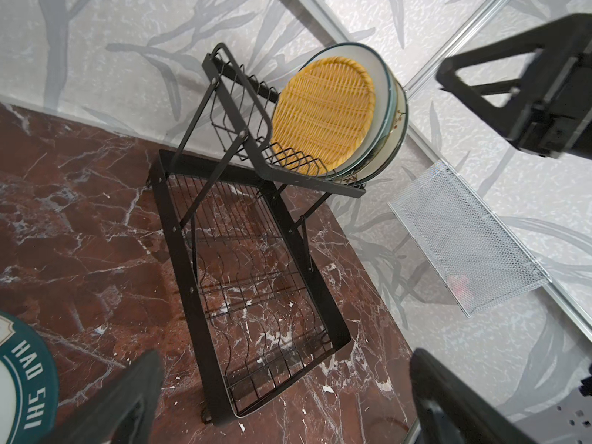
Which lies at a shorter distance from the camera: the orange woven plate at pixel (325, 118) or point (481, 243)? The orange woven plate at pixel (325, 118).
How far off is point (41, 62) from whoever took this picture? ~380 millimeters.
By how much does the camera's distance to point (564, 47) exceed its distance to point (423, 353)? ~66 millimeters.
Looking at this photo, what's the depth of point (342, 295)? ~679 millimeters.
What's the camera's distance to point (91, 200)? ~370 millimeters.
Give the depth of point (197, 223) relative to the camera. ~484 millimeters.
Point (481, 243) is how far from the orange woven plate at pixel (325, 118)? ~566 millimeters.
